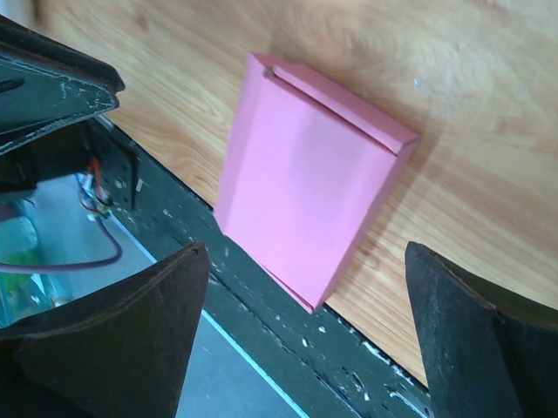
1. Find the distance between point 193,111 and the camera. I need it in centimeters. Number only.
29.9
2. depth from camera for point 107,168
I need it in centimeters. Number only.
42.5
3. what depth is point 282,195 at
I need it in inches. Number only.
8.5
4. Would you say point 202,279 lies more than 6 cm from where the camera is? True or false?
True
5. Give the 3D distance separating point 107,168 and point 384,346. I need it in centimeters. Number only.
34.4
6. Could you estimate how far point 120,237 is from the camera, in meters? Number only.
0.474
